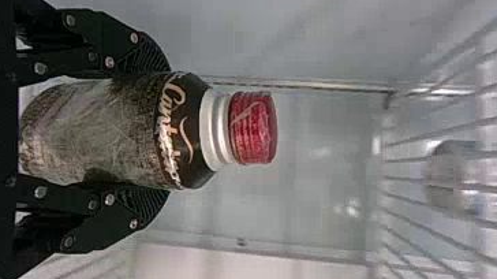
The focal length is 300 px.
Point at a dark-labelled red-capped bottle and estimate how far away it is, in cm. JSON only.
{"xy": [152, 130], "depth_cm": 12.6}
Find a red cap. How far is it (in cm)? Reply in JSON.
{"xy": [253, 112], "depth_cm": 12.5}
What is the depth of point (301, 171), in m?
0.35
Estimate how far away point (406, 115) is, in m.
0.29
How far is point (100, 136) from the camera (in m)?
0.13
